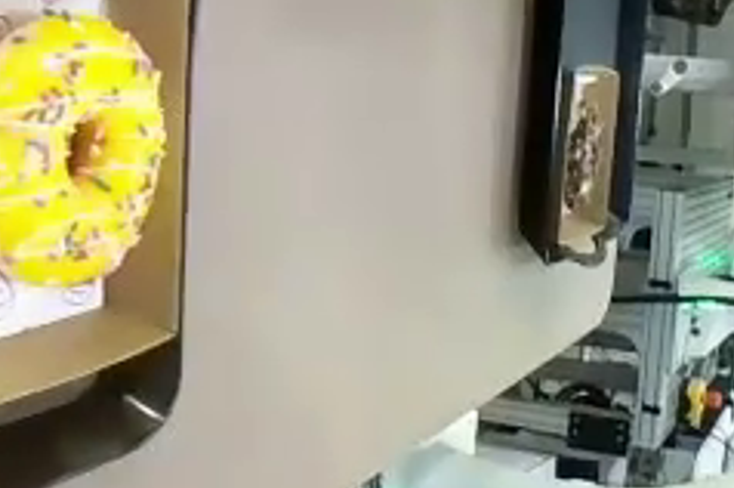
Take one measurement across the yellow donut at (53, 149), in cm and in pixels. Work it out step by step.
Actual span ≈ 9.1 cm
Opposite edges: (57, 13), (57, 285)
Apparent span = 285 − 13 = 272 px
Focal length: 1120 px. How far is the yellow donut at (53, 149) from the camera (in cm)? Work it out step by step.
Depth = focal length × actual span / apparent span = 1120 × 9.1 / 272 = 37.5 cm
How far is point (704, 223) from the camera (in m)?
2.739
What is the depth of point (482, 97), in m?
0.800
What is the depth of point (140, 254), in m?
0.419
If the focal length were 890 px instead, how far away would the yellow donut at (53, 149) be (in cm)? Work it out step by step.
Depth = focal length × actual span / apparent span = 890 × 9.1 / 272 = 29.8 cm
